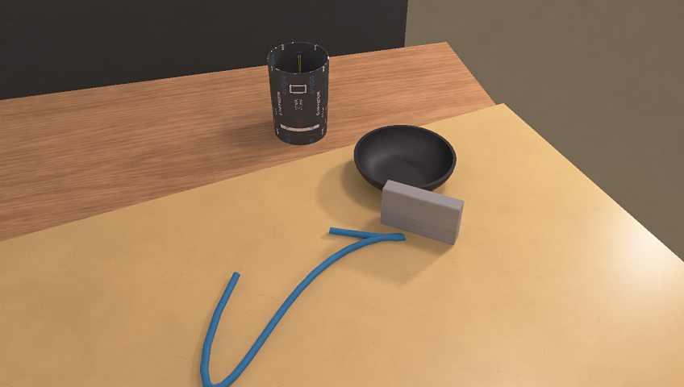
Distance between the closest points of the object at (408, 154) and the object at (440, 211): 0.8cm
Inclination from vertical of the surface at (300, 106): 2 degrees
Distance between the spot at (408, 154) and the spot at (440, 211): 11.4cm
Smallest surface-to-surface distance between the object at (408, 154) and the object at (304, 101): 4.9cm
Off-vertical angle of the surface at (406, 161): 89 degrees
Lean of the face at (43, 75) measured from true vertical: 0 degrees
